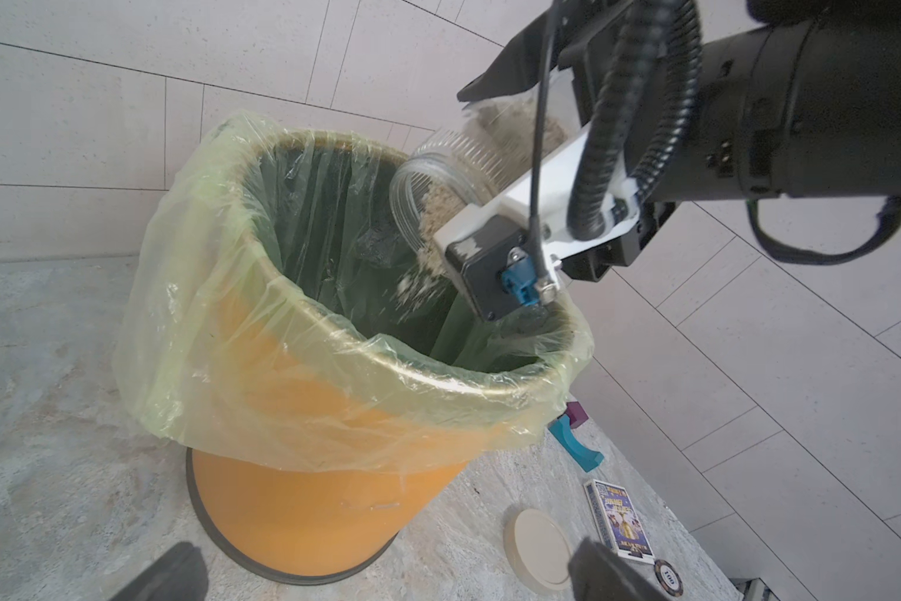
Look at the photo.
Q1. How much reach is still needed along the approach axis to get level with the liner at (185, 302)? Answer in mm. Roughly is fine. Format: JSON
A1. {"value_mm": 105}

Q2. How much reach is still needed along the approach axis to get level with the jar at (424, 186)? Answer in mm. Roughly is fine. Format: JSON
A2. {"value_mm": 175}

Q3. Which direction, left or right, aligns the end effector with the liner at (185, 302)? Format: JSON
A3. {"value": "left"}

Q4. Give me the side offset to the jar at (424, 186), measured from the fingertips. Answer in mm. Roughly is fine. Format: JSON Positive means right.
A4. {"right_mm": 19}

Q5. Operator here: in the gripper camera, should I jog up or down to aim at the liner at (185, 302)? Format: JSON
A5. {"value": "up"}

